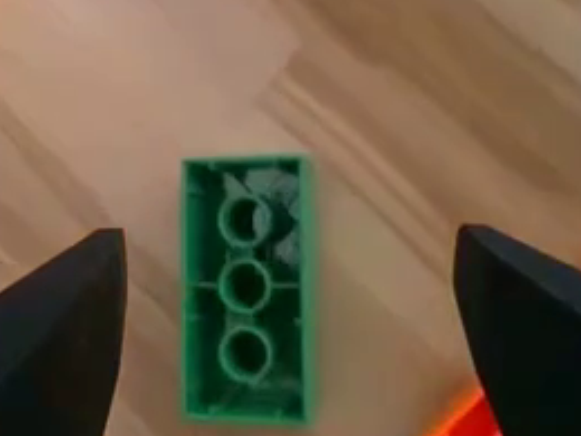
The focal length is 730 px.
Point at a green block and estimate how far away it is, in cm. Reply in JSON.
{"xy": [244, 291], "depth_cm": 19.2}
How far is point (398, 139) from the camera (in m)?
0.194
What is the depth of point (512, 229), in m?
0.184
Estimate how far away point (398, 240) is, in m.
0.191
